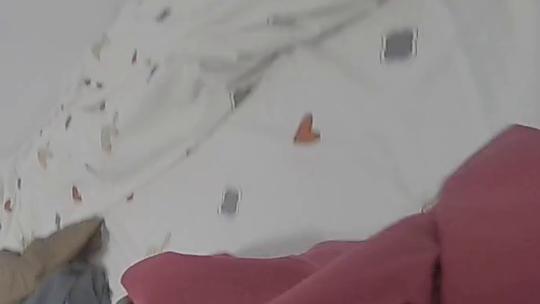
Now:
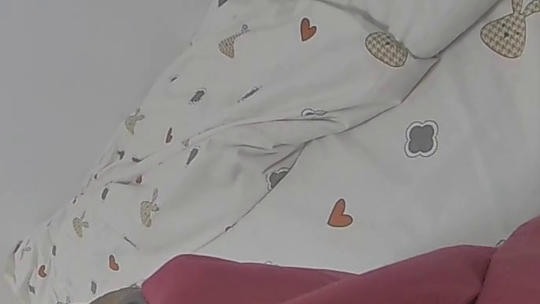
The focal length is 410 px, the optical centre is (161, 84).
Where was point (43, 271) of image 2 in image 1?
[8, 205]
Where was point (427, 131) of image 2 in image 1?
[406, 36]
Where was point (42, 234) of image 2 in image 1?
[8, 168]
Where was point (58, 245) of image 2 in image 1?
[23, 178]
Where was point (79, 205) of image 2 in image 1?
[44, 136]
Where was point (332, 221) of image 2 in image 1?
[298, 138]
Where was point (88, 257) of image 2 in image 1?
[52, 189]
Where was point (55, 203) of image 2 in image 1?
[23, 137]
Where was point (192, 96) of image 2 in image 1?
[158, 15]
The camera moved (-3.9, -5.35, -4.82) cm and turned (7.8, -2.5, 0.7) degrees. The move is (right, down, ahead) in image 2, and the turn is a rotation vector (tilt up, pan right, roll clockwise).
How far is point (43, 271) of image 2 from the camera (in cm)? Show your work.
In image 1: (8, 205)
Lens distortion: too large to triangulate
Estimated depth: about 125.8 cm
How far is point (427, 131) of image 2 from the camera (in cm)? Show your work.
In image 1: (406, 36)
Lens distortion: too large to triangulate
Estimated depth: about 41.2 cm
